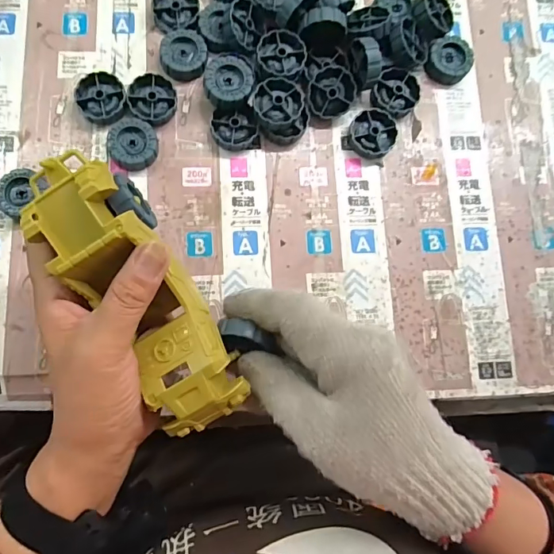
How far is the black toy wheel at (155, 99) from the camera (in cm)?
35.8
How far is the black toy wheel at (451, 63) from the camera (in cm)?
37.9
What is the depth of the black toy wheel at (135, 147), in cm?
35.2
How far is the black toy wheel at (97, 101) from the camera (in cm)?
35.6
